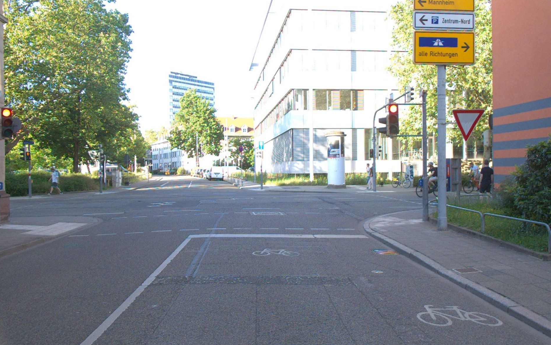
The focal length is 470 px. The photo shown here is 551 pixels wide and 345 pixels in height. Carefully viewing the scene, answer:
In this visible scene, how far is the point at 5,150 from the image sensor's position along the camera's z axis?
1464 centimetres

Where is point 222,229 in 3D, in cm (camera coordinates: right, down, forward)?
(-136, 141, 1228)

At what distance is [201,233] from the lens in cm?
1167

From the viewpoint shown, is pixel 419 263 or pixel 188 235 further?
pixel 188 235

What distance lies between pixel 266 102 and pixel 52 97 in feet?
132

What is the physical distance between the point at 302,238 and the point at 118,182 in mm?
37190

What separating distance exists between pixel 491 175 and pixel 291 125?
29.4 m

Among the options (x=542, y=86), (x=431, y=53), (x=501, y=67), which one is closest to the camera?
(x=431, y=53)

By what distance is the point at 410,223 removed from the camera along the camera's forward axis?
12986 millimetres

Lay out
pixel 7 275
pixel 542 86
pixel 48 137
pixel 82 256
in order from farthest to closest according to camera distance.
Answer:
1. pixel 48 137
2. pixel 542 86
3. pixel 82 256
4. pixel 7 275

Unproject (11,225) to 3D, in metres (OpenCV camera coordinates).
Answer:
(-7.75, 1.48, 13.97)

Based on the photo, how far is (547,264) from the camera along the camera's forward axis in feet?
23.7

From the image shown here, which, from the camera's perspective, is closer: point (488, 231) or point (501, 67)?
point (488, 231)

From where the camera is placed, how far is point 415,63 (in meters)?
10.8

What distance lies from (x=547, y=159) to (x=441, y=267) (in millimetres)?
3598

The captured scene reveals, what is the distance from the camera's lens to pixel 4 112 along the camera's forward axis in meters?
13.5

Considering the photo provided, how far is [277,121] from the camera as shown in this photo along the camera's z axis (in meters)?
59.5

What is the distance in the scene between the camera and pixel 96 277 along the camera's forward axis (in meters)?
7.13

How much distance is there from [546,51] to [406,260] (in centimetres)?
978

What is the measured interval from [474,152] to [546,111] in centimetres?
3713

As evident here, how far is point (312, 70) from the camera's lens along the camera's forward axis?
43278 mm

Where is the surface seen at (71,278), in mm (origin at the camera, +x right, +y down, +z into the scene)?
(-3090, 1528, 7205)

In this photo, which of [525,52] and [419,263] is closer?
[419,263]
